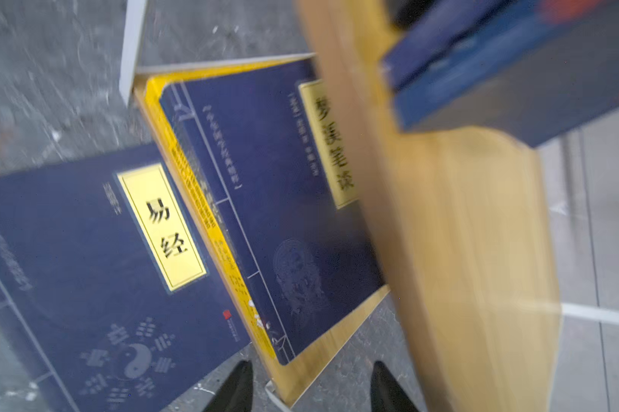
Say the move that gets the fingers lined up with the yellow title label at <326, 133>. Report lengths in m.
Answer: 0.014 to the right, then 0.060 up
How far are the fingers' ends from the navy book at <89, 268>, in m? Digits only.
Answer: 0.178
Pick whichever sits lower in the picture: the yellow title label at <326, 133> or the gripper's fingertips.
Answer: the gripper's fingertips
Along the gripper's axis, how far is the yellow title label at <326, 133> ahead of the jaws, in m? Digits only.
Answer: 0.145
